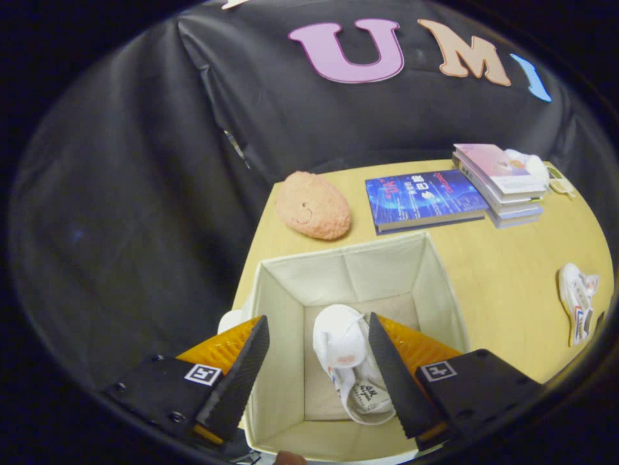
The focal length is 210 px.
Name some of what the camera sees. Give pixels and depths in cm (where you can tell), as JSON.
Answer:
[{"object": "worktop", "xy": [505, 258]}, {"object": "open box", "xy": [356, 264], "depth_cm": 22.4}]

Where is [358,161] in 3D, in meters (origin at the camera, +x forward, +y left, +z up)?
(0.687, -0.168, 0.284)

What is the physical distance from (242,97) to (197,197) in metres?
0.391

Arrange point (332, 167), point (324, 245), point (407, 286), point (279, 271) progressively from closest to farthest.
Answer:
point (279, 271), point (407, 286), point (324, 245), point (332, 167)

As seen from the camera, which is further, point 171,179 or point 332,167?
point 332,167

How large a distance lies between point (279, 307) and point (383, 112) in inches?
25.98

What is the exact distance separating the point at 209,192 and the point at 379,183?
1.655 ft

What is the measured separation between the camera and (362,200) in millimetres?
488

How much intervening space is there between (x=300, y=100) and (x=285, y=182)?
35.1 cm

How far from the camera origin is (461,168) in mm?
428

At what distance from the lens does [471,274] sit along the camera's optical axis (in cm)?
28.3

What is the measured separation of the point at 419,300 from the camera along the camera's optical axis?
0.246m

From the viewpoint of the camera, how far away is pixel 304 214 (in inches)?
15.31

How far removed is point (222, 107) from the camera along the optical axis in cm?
52.6

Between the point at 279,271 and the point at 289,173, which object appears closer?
the point at 279,271

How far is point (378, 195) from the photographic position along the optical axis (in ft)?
1.433

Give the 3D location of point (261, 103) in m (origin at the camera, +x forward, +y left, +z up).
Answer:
(0.531, 0.156, 0.462)

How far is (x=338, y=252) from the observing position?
211 mm
